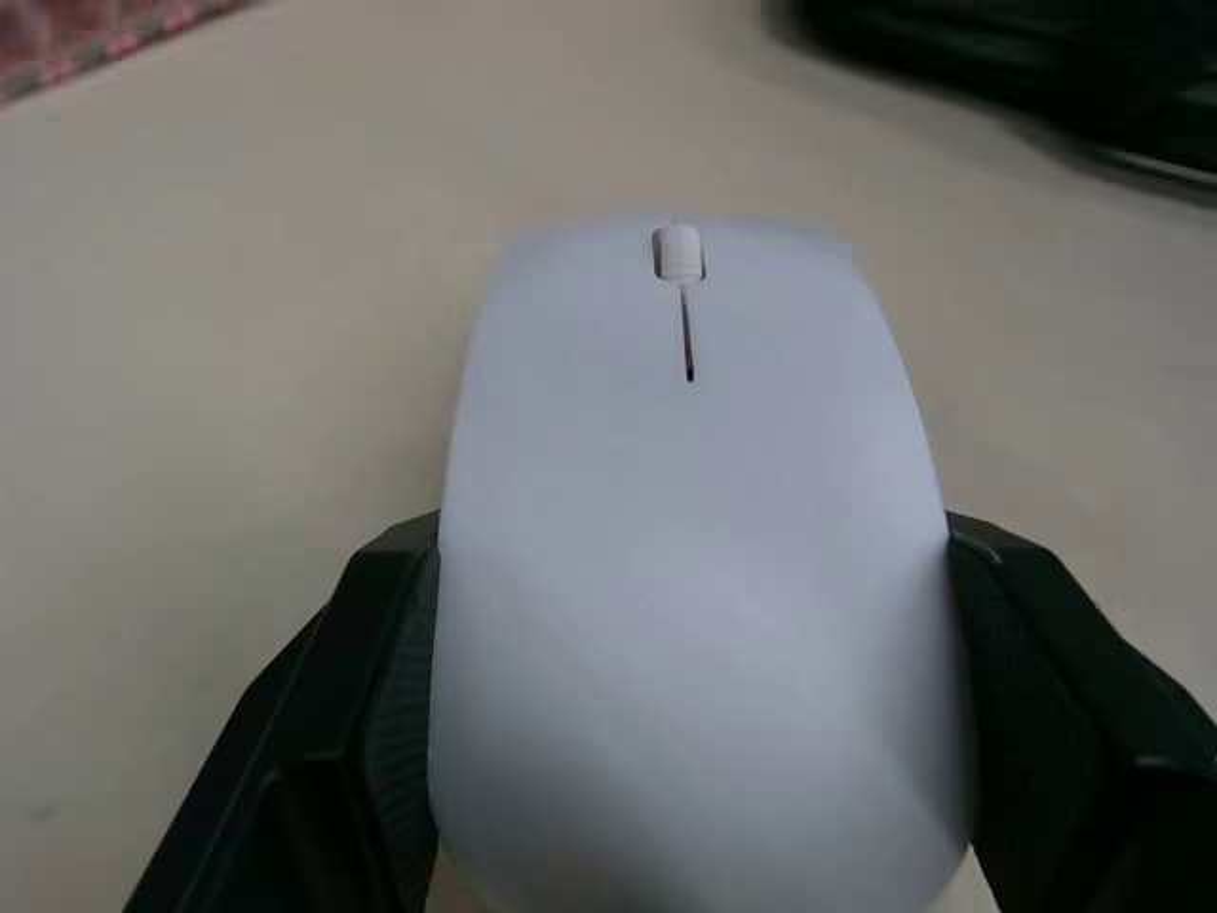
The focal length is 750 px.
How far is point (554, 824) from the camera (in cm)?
6.8
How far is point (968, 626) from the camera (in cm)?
7.7
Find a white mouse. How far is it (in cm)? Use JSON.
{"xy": [698, 699], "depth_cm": 6.9}
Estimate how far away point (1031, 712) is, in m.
0.065
